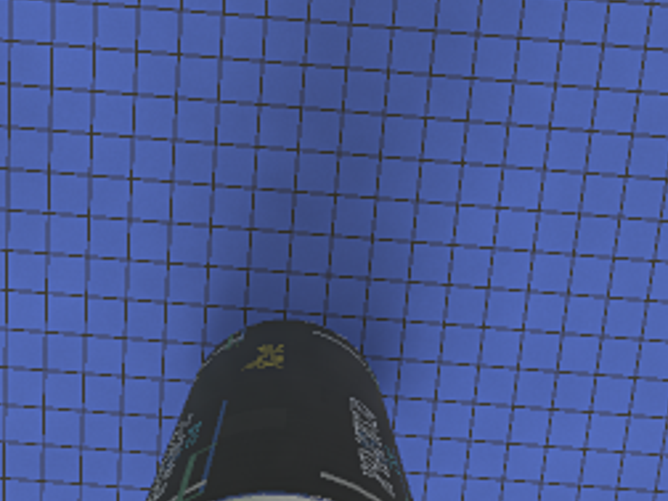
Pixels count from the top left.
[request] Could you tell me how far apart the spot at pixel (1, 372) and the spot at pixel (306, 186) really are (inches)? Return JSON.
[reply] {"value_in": 3.9}
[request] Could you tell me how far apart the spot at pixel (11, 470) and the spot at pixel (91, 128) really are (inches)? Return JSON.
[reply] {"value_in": 3.9}
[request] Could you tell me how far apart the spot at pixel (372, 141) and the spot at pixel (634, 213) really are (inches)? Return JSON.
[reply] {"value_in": 2.8}
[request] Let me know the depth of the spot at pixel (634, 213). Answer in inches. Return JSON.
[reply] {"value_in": 10.4}
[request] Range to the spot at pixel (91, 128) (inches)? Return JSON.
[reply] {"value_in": 10.1}
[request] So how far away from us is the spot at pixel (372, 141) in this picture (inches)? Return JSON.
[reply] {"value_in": 10.2}
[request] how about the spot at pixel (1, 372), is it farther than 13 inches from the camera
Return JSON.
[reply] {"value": false}
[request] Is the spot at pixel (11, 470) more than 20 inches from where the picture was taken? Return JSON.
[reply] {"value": false}
